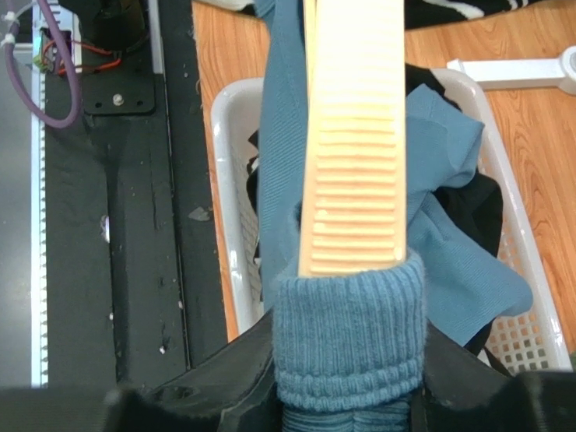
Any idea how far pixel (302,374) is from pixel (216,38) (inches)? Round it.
approx. 23 inches
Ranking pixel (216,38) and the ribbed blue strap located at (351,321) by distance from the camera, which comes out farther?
pixel (216,38)
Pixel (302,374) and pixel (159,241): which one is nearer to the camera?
pixel (302,374)
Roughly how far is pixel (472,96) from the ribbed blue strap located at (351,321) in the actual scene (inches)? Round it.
approx. 18 inches
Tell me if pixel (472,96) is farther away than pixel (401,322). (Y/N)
Y
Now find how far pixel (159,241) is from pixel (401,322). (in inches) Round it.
approx. 18 inches
